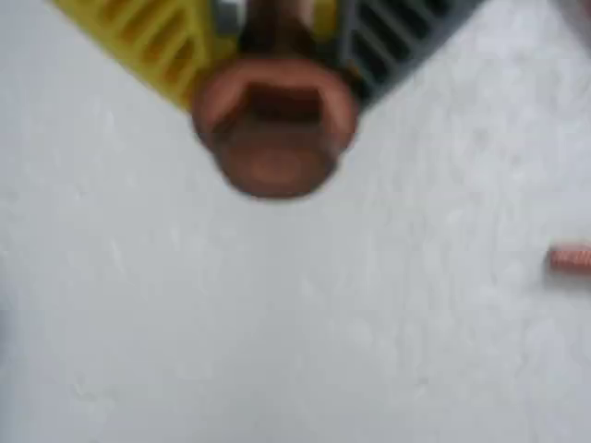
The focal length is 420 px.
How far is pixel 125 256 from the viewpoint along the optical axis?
32.8 centimetres

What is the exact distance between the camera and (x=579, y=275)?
274 millimetres

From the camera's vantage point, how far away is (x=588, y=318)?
10.66 inches

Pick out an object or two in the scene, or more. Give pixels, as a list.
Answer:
- bolt (274, 129)
